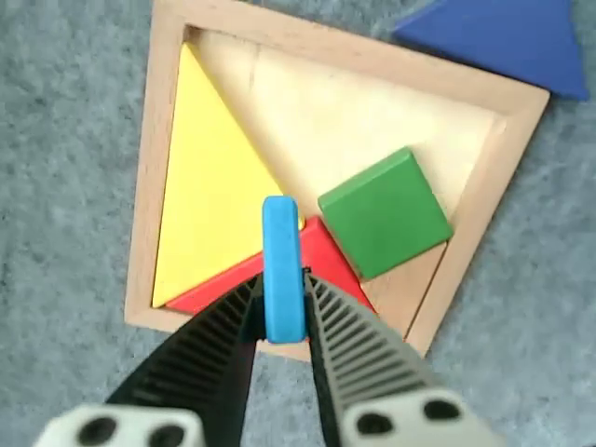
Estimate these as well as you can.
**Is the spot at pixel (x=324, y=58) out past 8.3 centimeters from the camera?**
yes

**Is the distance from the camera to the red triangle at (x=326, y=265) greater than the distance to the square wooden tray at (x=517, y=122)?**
yes

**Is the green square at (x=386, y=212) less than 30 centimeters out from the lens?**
yes

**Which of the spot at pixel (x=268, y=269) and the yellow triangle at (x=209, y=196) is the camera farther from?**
the yellow triangle at (x=209, y=196)

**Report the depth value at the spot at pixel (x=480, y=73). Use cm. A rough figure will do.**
approximately 13 centimeters

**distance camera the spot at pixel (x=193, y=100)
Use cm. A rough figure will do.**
approximately 13 centimeters

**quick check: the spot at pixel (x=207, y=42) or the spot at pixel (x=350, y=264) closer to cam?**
the spot at pixel (x=207, y=42)

